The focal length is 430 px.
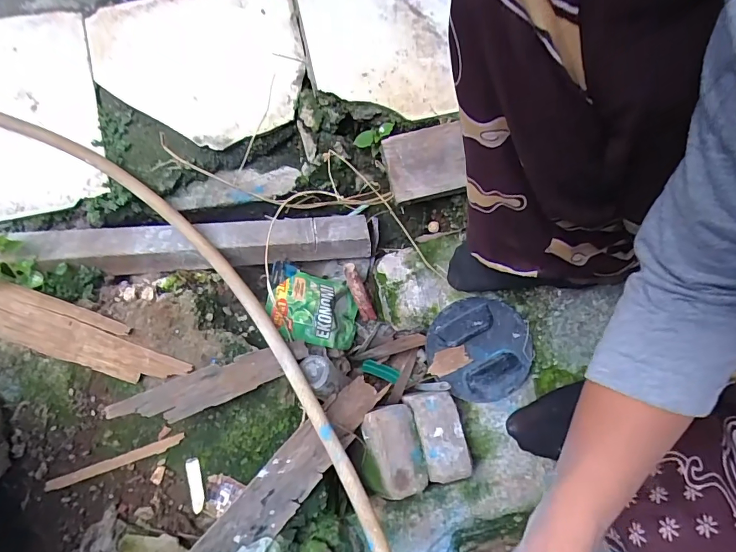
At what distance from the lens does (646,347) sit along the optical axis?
30.7 centimetres

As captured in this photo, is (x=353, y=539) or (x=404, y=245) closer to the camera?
(x=353, y=539)

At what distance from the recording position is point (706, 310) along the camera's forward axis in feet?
0.980

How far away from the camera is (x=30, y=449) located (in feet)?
1.617

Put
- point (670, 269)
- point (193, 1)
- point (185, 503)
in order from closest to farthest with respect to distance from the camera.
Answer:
point (670, 269)
point (185, 503)
point (193, 1)

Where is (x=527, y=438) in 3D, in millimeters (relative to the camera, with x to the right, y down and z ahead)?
(205, 209, 558)

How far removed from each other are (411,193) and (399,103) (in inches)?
5.28

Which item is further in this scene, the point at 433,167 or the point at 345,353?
the point at 345,353

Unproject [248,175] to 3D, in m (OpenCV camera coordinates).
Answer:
(-0.173, -0.145, 0.625)

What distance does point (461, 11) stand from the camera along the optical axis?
244mm

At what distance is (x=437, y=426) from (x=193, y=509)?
30.3 centimetres

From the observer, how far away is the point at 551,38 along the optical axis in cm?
22.2

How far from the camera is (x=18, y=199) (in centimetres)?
58.1

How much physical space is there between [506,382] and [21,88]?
77.4 centimetres

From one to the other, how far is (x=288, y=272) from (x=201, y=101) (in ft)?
0.888

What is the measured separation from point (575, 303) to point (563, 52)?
0.413m

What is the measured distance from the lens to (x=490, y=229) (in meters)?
0.449

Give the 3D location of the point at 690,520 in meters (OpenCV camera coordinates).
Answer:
(0.245, 0.186, 0.330)

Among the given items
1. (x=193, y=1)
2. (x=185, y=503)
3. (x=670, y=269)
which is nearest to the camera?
(x=670, y=269)

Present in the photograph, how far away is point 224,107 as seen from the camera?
605mm

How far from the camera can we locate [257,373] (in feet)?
1.756

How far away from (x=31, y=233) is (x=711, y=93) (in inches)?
28.38

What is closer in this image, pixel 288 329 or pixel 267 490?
pixel 267 490
